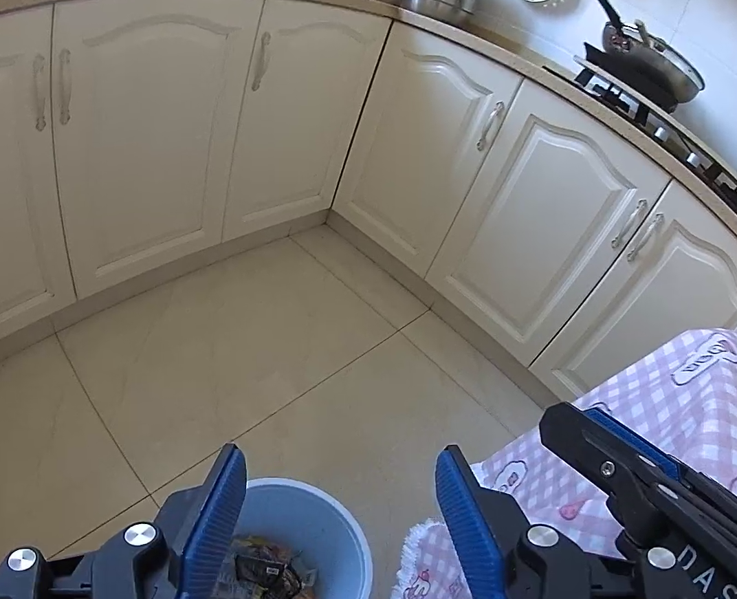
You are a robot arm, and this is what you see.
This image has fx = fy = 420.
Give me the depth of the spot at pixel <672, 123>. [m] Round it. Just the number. 0.78
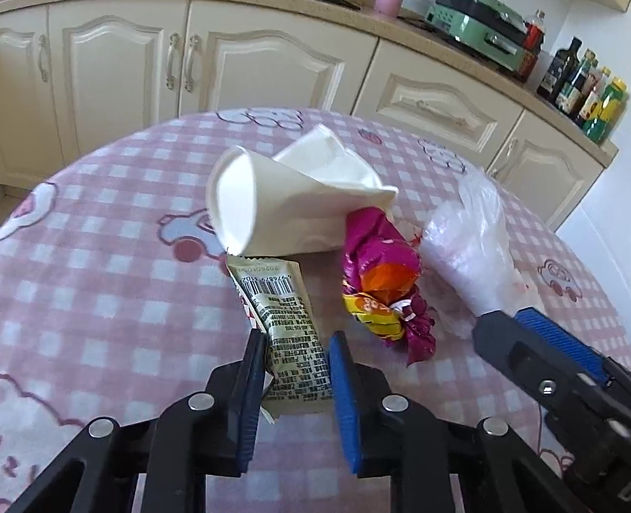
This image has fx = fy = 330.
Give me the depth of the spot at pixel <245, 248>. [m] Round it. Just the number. 0.15
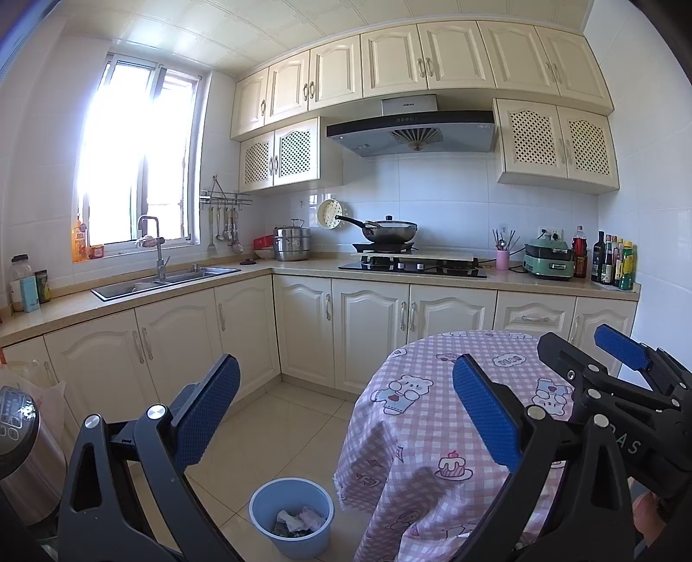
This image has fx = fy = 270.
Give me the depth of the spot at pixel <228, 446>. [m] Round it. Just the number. 1.04
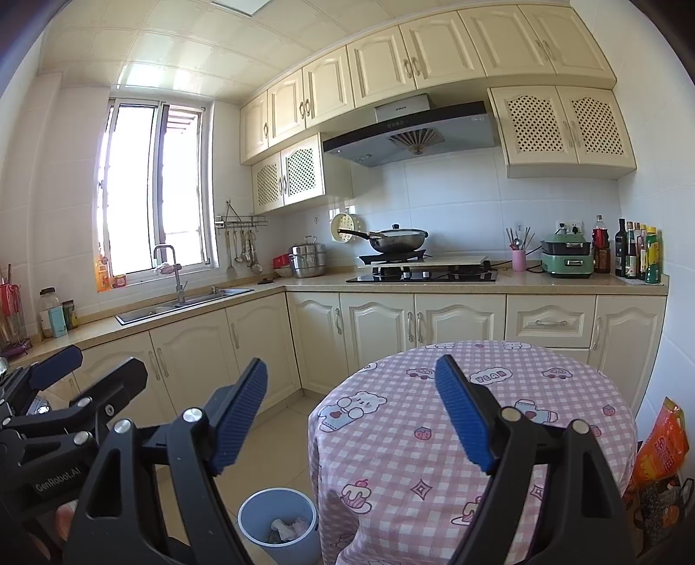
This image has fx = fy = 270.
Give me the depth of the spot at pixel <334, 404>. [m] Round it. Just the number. 0.46
